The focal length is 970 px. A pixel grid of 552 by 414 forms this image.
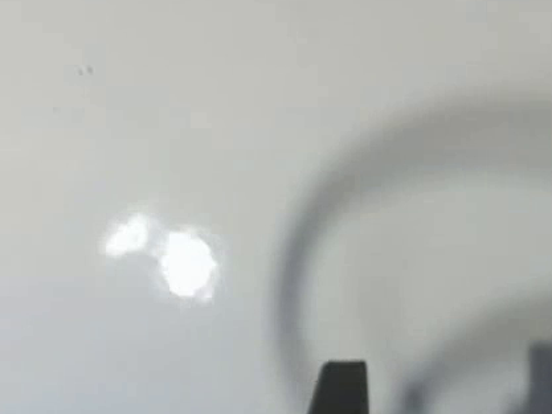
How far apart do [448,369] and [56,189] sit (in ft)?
0.37

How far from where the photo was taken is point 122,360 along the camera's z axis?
0.29m

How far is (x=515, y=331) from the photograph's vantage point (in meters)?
0.25

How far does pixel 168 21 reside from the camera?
0.779 feet

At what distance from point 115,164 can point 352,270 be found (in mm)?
65

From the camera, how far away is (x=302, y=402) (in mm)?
276

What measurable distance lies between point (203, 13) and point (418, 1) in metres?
0.05

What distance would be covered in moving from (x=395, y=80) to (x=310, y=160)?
3.0 cm

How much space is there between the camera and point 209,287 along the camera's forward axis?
0.877 feet

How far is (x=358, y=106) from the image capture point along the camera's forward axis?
0.765 feet

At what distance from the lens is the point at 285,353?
270mm

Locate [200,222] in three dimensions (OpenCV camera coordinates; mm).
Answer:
(-19, 4, 259)

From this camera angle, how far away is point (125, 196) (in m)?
0.26

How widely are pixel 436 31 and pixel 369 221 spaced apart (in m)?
0.05

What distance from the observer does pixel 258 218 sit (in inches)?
9.99

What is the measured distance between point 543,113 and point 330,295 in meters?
0.07

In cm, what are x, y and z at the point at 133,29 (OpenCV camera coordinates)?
(-3.2, -4.1, 24.1)

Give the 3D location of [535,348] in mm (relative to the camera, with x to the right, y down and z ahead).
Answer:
(68, 37, 249)
